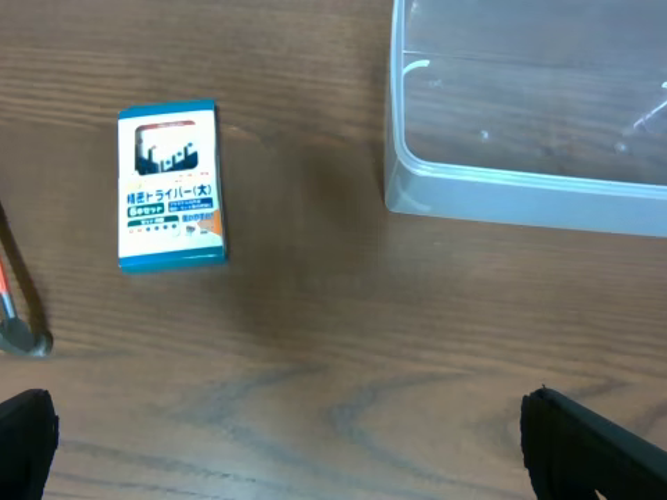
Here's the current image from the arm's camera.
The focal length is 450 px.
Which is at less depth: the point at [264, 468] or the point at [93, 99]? point at [264, 468]
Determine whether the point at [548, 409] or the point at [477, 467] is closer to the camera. point at [548, 409]
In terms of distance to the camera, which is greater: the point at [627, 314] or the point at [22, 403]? point at [627, 314]
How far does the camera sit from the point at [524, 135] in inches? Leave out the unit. 15.7
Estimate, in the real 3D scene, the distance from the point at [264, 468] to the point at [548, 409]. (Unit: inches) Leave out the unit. 10.2
